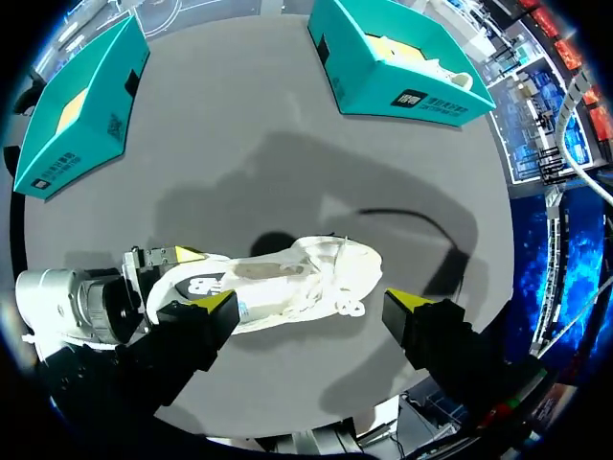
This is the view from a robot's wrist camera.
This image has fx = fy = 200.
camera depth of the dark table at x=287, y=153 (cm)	29
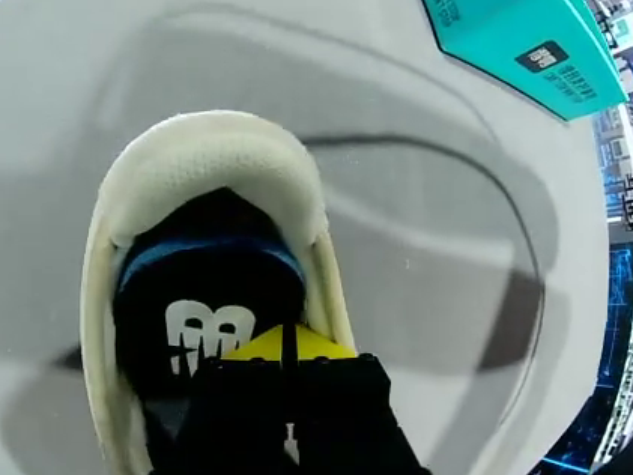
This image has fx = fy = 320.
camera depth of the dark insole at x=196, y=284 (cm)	9
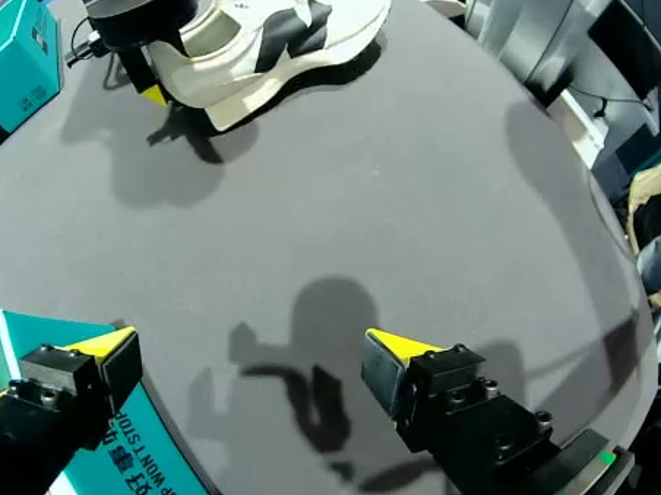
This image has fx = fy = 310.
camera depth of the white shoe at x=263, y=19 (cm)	22
